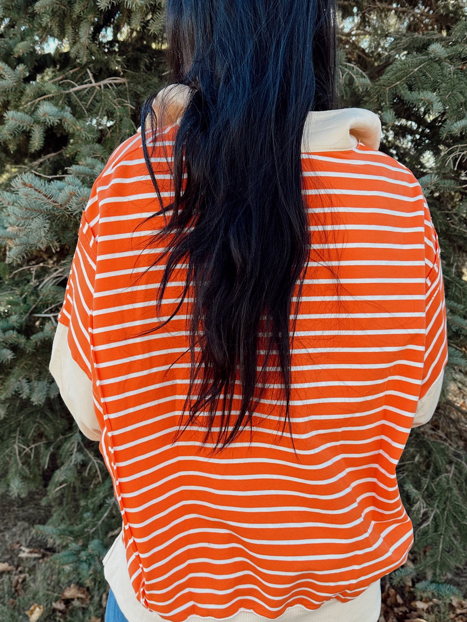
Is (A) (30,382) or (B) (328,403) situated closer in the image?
(B) (328,403)

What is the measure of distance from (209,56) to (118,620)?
1014mm

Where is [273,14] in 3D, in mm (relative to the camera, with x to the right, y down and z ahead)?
(58, -435, 849)

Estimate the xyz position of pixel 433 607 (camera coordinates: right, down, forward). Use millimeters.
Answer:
(1042, 1547, 2818)

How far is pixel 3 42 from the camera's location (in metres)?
2.36

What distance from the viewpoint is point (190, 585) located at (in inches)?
36.4

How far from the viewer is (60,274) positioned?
2459 millimetres

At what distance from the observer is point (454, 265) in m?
2.69

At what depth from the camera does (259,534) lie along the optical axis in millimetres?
889

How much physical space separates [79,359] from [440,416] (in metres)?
2.61

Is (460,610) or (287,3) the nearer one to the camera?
(287,3)

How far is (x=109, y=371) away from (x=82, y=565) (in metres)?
1.91

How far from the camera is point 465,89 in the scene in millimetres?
2224

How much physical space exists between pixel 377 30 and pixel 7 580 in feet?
11.6

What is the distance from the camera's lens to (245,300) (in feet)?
2.66

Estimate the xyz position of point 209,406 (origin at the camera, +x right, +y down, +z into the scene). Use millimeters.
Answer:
(-38, 152, 870)

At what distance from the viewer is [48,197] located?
6.23 ft

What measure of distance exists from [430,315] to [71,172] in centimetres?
152

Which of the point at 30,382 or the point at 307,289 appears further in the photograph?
the point at 30,382

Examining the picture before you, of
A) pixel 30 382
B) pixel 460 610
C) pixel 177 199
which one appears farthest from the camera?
pixel 460 610

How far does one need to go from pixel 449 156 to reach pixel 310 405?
187 centimetres

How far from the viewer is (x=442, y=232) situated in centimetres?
260

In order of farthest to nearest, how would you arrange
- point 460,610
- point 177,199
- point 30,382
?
point 460,610, point 30,382, point 177,199
